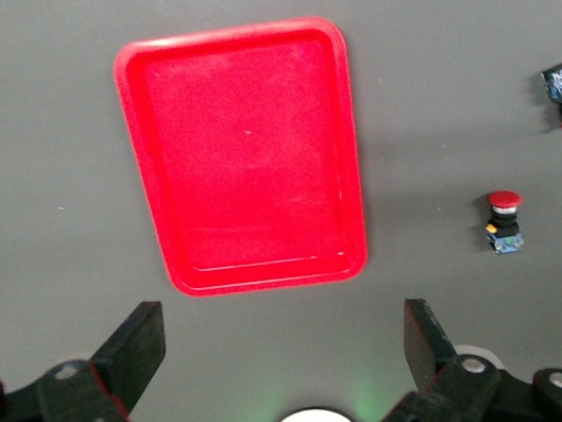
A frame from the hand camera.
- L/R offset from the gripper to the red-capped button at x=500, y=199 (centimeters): right: 25.2
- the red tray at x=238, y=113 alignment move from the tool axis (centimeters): left: 8.0, then up: 10.3
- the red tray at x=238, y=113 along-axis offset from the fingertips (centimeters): 35.2
